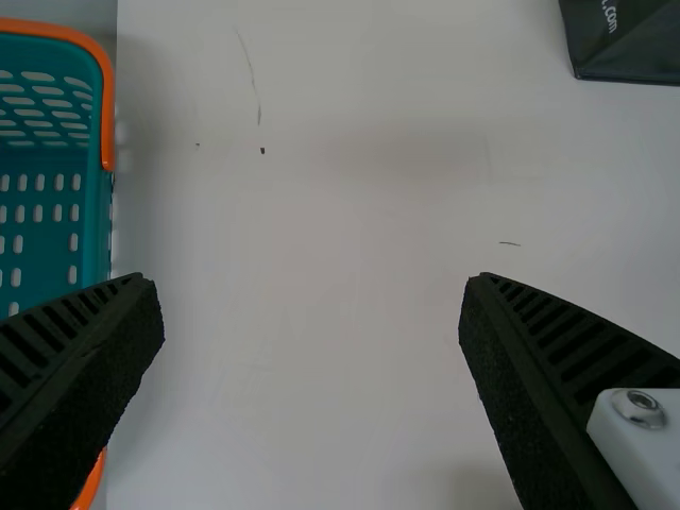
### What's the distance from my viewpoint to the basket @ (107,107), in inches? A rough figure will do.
Roughly 12 in.

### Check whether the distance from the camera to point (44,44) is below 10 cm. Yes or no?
no

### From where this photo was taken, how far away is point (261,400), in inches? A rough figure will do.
Around 13 in.

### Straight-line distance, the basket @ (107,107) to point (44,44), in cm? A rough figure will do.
roughly 9 cm

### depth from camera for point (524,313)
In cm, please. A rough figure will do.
10 cm from the camera.

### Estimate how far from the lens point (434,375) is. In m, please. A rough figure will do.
Approximately 0.37 m.

